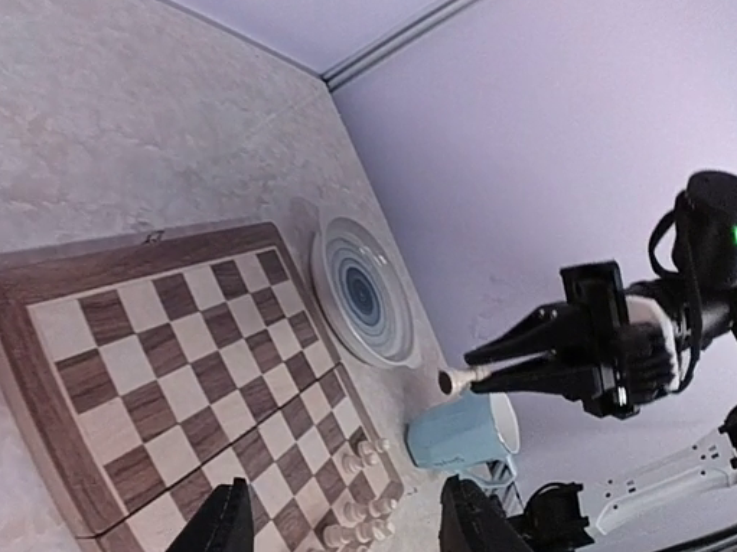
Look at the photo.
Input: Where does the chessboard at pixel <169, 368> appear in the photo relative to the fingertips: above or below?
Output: Above.
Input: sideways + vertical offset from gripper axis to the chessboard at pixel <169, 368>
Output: 10.5 cm left / 10.7 cm down.
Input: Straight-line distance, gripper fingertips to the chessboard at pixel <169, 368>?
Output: 23.0 cm.
